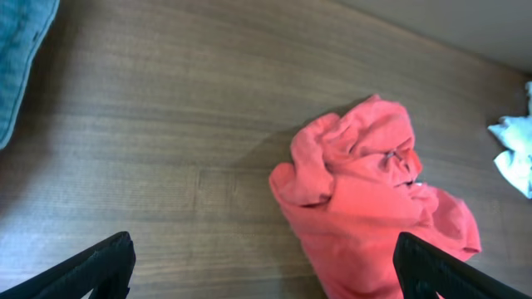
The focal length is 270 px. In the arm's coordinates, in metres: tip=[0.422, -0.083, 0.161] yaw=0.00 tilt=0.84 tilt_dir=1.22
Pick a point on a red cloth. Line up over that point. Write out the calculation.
Red cloth: at (352, 199)
Where the gripper would land: (196, 241)
Gap right in the image ≈ 0.128 m
Gap up in the image ≈ 0.038 m
Image right, in the arm's axes = (cos(yaw), sin(yaw)) = (cos(0.00), sin(0.00)) = (1.000, 0.000)
Image up, in the arm's axes = (-sin(yaw), cos(yaw)) = (0.000, 1.000)
Move = gap right · image right + gap up · image up = 0.128 · (1.000, 0.000) + 0.038 · (0.000, 1.000) = (0.128, 0.038) m
Target = tip + move = (0.422, -0.083) + (0.128, 0.038) = (0.550, -0.045) m
Length of the move = √(0.128² + 0.038²) = 0.134 m
Lined up before the move (within 0.02 m)? 0.134 ≥ 0.02, so no
